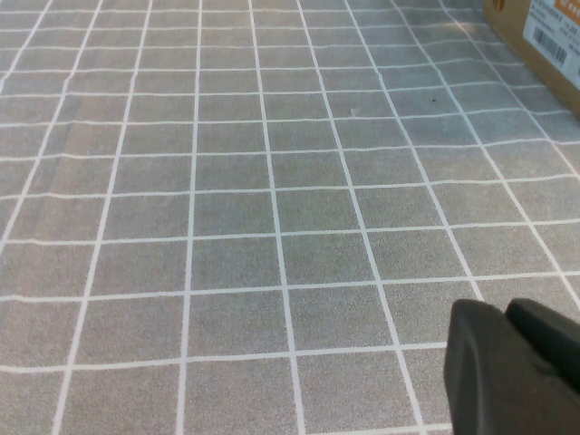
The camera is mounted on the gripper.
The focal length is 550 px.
Checking: how far is the printed label @ (544, 27) from my camera right now? Measure in m.
It's 0.434 meters away.
Camera-to-surface at (72, 285) range? Measure in m.
Looks like 0.276 meters.
between the surface at (491, 320) and the surface at (137, 231) which is further from camera
The surface at (137, 231) is more distant.
Please report the distance between the lens and the surface at (237, 290). Measure in m.
It's about 0.276 meters away.
Camera distance of the surface at (259, 165)? Measure in m.
Approximately 0.354 meters.
Where along the depth axis is the surface at (431, 416), counting from the camera? Measure in m.
Looks like 0.228 meters.
